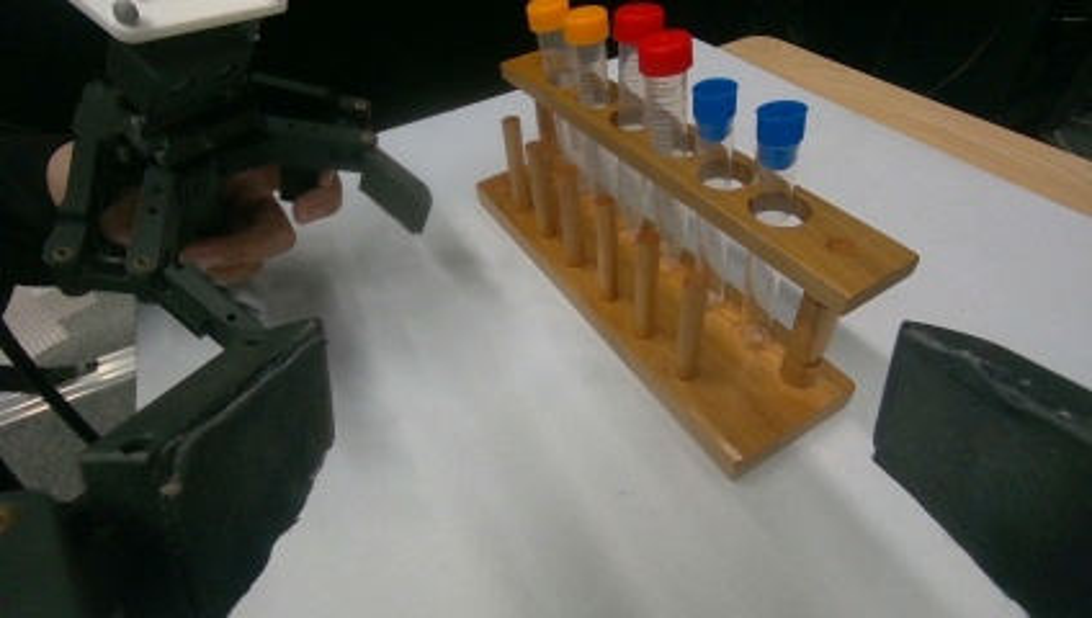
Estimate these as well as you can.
[request] Between the blue-capped test tube @ (784, 114) and the orange cap @ (585, 29), how far is it? Roughly is fine.
[reply] Somewhere around 11 cm.
[request] What's the z-distance of the blue cap @ (714, 91) from the camera? Roughly is fine.
[reply] About 20 cm from the camera.
[request] How long would the blue cap @ (714, 91) be if I held it up to a ruler? Roughly is fine.
[reply] Looks like 2 cm.
[request] Quick one: depth of the orange cap @ (585, 29)? Roughly is fine.
[reply] It's 26 cm away.
